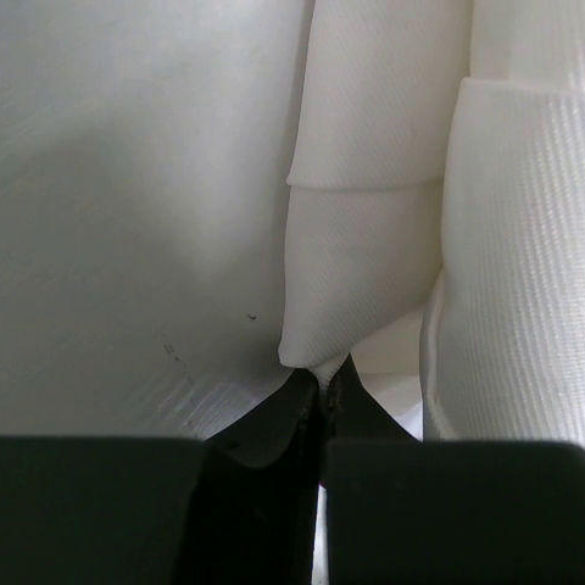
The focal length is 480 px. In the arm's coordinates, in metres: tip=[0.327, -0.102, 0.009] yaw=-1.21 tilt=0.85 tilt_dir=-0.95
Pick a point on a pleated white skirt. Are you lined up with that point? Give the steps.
Pleated white skirt: at (542, 244)
Where the gripper would land, going straight down: (327, 350)
Error right in the picture ≈ 0.013 m
Error up in the picture ≈ 0.055 m
Picture right, in the arm's axes = (cos(yaw), sin(yaw)) = (cos(-1.21), sin(-1.21)) = (0.353, -0.936)
Picture up, in the arm's axes = (-sin(yaw), cos(yaw)) = (0.936, 0.353)
Move = error right × picture right + error up × picture up = 0.013 × (0.353, -0.936) + 0.055 × (0.936, 0.353) = (0.056, 0.007) m
Target = tip + move = (0.327, -0.102) + (0.056, 0.007) = (0.383, -0.095) m
Length of the move = √(0.056² + 0.007²) = 0.056 m
Lined up (within 0.02 m)? 0.056 ≥ 0.02, so no
